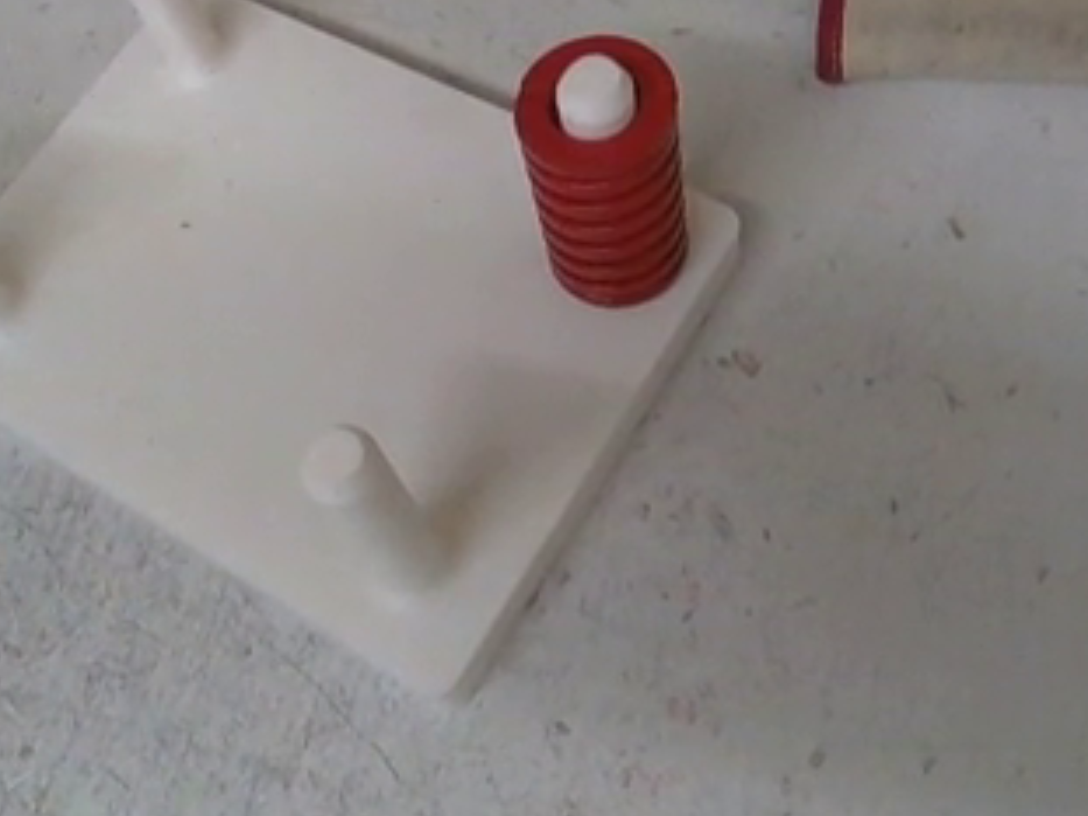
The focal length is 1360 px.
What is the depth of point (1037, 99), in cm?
30.5
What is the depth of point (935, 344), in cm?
28.5
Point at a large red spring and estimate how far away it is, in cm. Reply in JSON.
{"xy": [596, 110], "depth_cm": 23.8}
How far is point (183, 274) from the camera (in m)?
0.307
